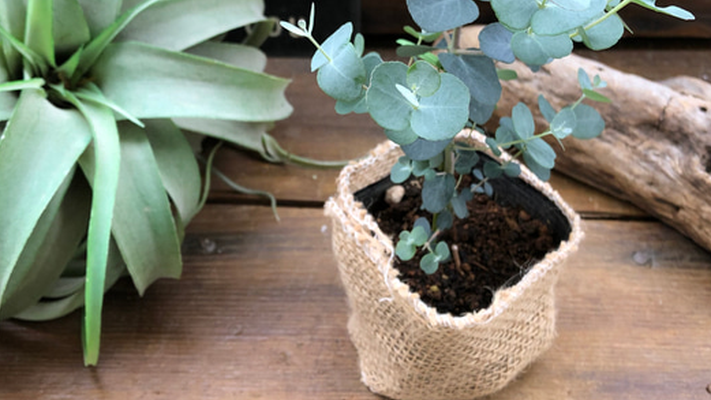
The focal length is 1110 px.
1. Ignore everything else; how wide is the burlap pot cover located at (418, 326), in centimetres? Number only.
11.2
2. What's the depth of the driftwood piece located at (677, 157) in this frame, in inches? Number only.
23.3
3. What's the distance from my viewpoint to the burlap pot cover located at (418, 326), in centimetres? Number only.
46.8
